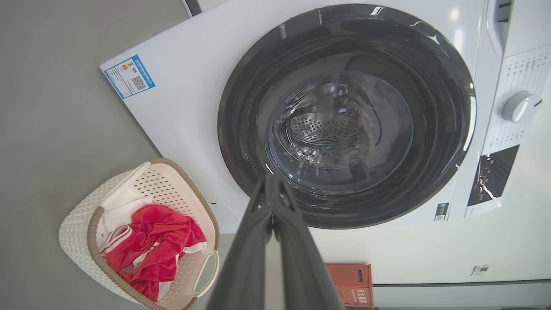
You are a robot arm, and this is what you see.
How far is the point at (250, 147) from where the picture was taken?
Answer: About 49.6 cm.
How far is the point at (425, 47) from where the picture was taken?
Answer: About 34.5 cm.
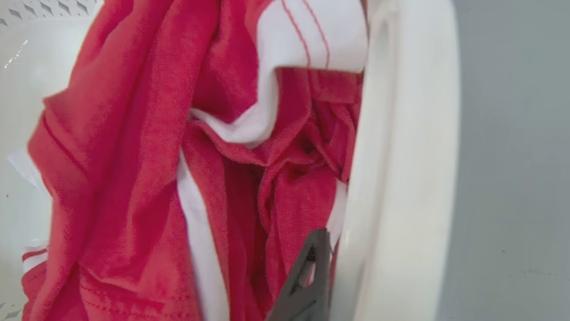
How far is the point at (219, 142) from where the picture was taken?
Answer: About 14.1 cm.
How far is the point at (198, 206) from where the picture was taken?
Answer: About 13.7 cm.
